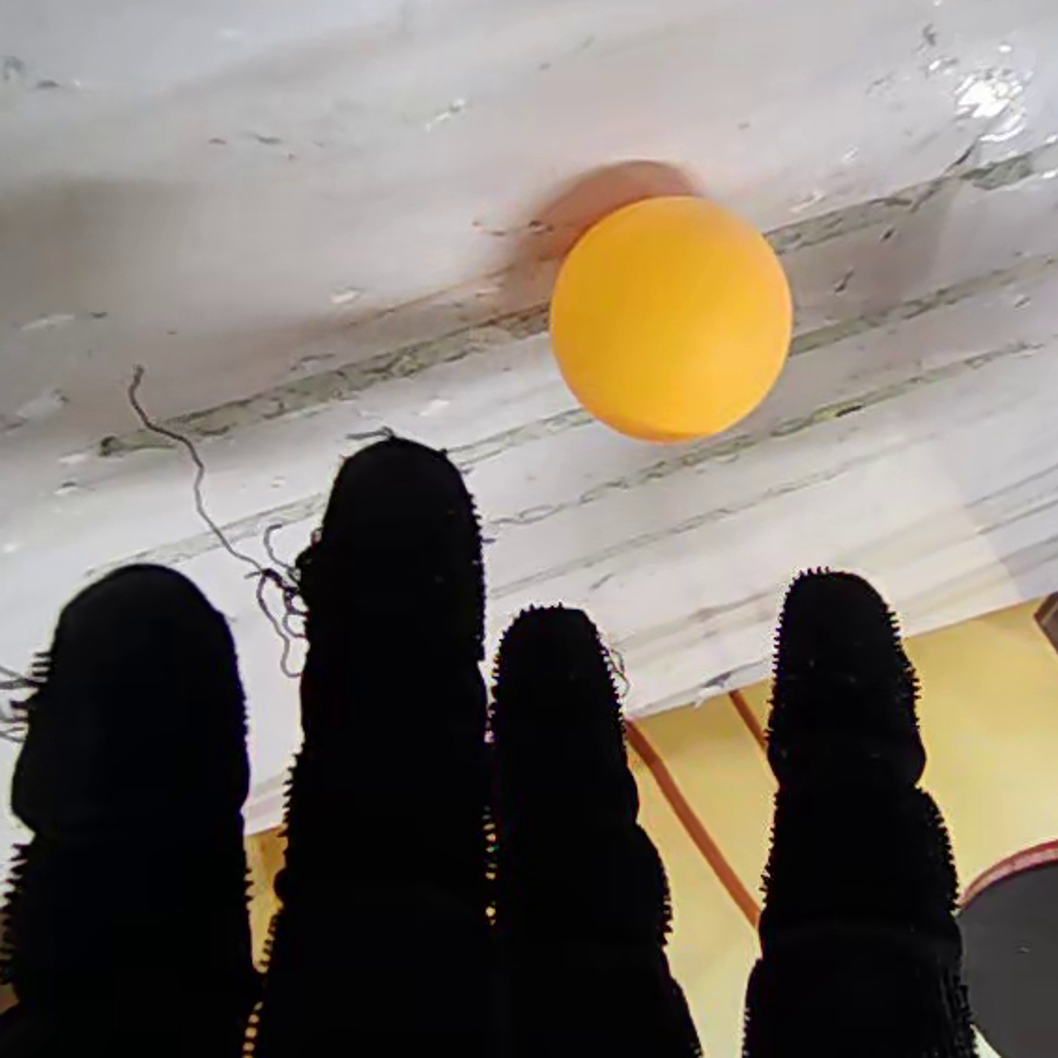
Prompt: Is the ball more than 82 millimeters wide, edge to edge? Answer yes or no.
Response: no

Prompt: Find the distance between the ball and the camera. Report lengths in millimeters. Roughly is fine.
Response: around 154 millimeters

